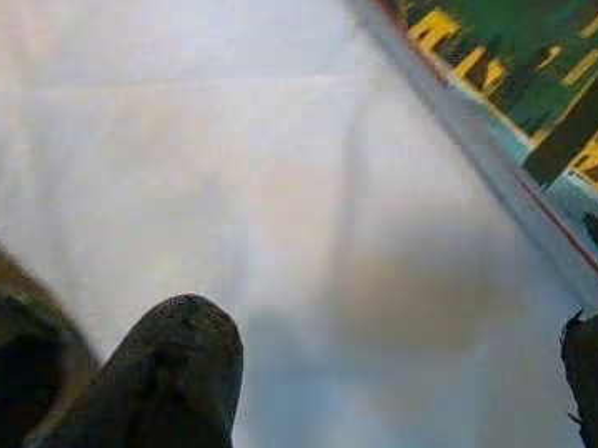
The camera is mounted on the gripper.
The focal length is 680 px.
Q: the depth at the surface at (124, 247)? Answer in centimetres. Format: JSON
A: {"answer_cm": 17.5}
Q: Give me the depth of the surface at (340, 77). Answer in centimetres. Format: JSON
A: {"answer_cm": 15.1}
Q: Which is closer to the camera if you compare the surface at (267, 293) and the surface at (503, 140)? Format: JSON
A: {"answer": "surface at (503, 140)"}
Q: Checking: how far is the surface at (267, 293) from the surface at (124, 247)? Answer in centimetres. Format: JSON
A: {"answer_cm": 4.3}
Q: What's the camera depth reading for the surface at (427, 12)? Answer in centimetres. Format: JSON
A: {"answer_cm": 13.2}
